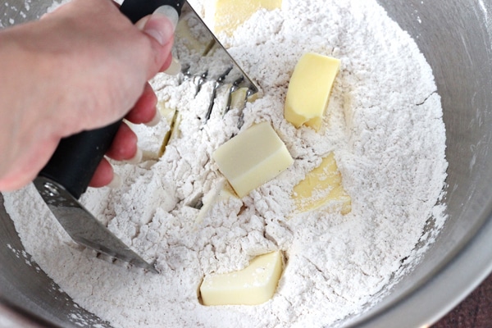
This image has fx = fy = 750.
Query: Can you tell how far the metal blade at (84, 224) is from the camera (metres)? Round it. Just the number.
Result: 0.30
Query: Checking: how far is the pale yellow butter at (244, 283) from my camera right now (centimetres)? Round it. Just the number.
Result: 31
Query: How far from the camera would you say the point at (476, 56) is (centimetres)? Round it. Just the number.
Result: 33
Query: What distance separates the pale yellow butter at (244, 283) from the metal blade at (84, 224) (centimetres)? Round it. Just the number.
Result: 7
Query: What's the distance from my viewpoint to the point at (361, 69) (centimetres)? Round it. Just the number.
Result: 35
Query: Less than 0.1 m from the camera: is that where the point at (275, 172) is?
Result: no
